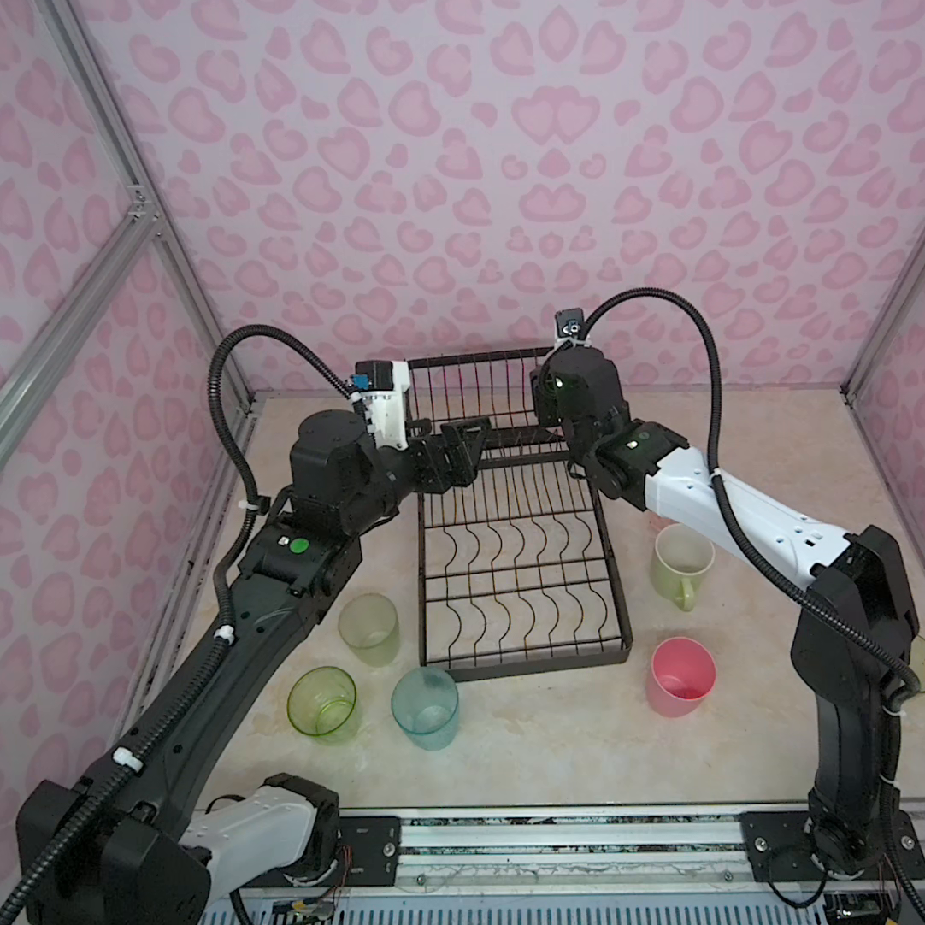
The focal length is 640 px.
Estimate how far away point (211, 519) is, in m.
1.090
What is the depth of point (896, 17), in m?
0.793
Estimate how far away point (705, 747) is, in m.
0.828
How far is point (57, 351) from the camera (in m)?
0.731
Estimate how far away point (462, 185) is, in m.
0.964
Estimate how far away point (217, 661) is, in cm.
46.3
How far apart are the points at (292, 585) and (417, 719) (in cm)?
41.7
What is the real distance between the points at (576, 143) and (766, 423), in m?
0.613
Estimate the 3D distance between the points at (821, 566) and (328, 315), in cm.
91.0
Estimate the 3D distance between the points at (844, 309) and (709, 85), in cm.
48.4
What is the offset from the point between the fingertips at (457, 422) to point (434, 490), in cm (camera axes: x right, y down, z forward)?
-1.6, 7.2, -8.2
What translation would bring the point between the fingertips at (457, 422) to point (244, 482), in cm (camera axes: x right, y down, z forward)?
-18.1, 6.0, -15.5
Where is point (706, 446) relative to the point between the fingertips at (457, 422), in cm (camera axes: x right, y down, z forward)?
25.1, 2.8, -12.2
